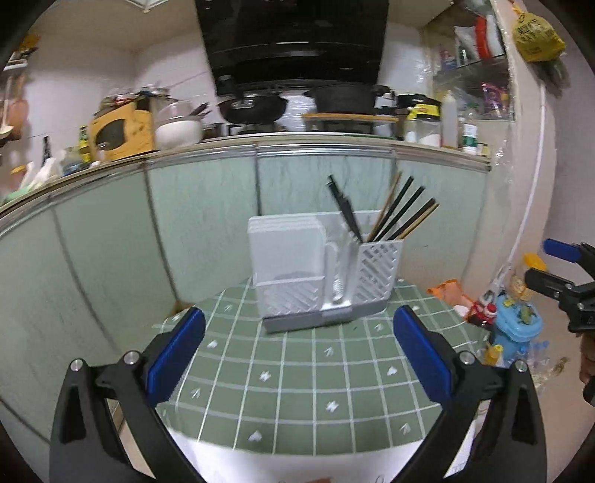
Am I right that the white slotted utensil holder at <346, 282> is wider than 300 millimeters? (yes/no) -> No
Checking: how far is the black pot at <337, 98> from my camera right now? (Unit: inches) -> 31.0
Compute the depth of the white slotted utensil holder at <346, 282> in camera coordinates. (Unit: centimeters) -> 36.6
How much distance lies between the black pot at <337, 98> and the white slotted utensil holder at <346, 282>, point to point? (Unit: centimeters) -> 79.5
